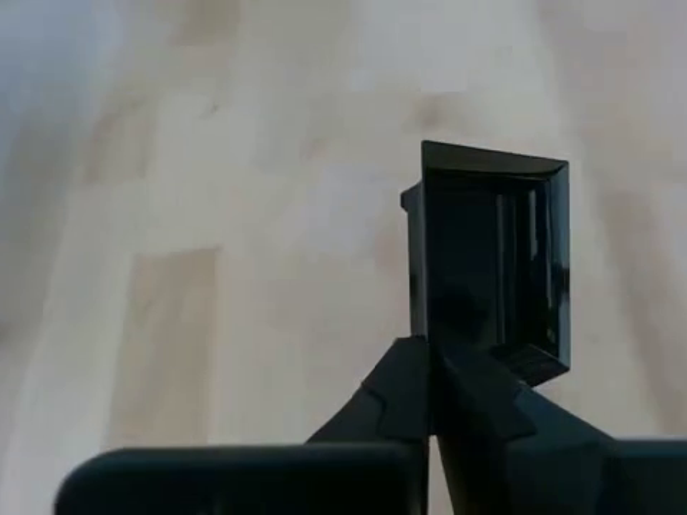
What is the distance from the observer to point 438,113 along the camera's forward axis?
259 millimetres

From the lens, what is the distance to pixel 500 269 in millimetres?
124

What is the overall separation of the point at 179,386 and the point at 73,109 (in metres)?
0.21

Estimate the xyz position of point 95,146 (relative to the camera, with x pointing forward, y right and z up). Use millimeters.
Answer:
(303, -155, 70)

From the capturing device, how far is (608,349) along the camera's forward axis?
188 millimetres

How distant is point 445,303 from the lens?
0.393ft

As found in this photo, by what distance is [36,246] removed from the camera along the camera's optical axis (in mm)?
277

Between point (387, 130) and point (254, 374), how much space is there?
148mm

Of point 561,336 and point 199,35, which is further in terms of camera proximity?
point 199,35

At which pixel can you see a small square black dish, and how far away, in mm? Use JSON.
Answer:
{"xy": [491, 258], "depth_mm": 124}

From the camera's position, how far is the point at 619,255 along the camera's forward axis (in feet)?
0.67

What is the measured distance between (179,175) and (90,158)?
0.216 ft

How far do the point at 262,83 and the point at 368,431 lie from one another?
27.6cm

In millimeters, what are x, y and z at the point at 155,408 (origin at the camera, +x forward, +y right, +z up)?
(221, -87, -70)

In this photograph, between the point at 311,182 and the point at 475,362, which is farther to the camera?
the point at 311,182

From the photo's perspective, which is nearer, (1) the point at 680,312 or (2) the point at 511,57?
(1) the point at 680,312

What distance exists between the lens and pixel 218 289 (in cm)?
24.1

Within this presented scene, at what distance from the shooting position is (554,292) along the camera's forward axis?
0.404 feet
